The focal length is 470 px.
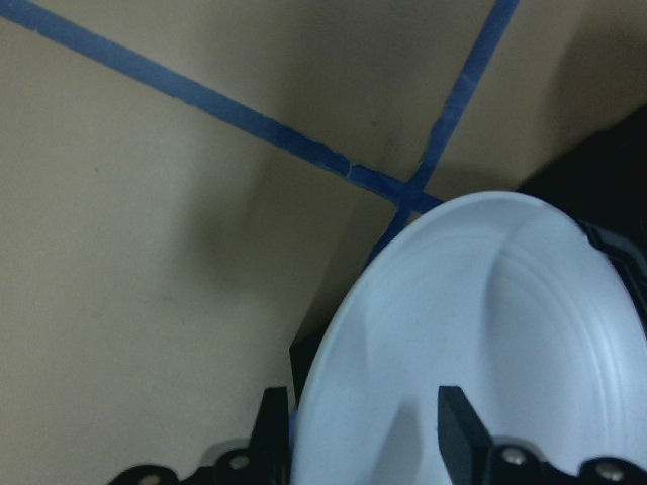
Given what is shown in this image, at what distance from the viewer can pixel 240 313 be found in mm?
225

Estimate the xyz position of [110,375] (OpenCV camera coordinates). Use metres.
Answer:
(-0.102, 0.062, 0.223)

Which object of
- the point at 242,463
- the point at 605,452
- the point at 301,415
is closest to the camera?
the point at 242,463

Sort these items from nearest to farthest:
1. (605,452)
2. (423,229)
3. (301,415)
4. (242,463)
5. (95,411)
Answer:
1. (242,463)
2. (301,415)
3. (423,229)
4. (605,452)
5. (95,411)

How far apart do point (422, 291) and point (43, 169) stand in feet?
0.532

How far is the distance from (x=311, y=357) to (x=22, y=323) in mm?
133

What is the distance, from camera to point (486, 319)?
0.192 metres

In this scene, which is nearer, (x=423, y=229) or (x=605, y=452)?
(x=423, y=229)

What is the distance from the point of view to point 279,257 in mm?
220

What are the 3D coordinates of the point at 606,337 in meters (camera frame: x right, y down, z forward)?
(0.122, 0.041, 0.203)

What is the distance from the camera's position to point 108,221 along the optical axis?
205mm

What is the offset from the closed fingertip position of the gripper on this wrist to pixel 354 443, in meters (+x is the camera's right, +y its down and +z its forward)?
(-0.003, 0.011, 0.001)

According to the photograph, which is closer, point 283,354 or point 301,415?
point 301,415

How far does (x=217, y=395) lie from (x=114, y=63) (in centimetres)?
15.9

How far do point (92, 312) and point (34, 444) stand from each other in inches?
2.96

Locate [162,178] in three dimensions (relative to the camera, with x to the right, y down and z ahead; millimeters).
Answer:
(-71, -29, 203)

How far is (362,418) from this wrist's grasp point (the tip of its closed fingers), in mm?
6

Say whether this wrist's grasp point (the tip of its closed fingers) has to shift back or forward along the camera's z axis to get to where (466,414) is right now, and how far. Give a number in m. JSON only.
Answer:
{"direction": "back", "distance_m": 0.027}

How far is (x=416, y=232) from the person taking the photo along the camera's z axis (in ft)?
0.525

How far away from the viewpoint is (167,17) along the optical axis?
18.8 cm

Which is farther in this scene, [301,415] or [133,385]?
[133,385]

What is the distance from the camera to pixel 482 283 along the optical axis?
0.187 meters

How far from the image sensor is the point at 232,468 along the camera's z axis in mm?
108

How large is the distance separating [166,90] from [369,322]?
126 mm

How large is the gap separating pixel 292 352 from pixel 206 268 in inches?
2.36

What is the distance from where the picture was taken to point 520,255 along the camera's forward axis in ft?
0.619

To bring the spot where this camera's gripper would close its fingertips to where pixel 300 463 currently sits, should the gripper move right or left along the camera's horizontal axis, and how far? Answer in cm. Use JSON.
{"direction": "left", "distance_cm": 2.0}
